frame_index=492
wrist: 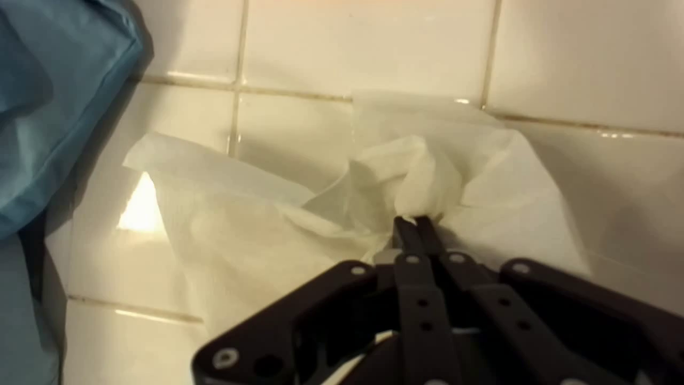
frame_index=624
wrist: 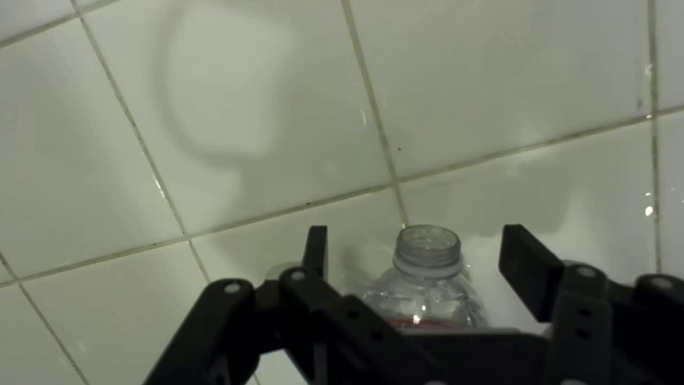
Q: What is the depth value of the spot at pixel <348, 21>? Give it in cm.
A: 16.1 cm
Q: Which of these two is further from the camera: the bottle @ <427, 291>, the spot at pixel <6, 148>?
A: The spot at pixel <6, 148>
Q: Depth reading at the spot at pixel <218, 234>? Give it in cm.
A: 20.2 cm
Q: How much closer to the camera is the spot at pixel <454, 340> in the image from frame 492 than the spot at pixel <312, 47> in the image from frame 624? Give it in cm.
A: 8.0 cm
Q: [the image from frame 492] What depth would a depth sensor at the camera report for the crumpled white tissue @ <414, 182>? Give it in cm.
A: 15.7 cm
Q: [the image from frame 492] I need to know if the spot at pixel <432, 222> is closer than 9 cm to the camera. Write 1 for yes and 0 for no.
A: 0
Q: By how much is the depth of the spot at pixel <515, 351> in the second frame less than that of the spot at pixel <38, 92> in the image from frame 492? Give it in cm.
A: 6.5 cm
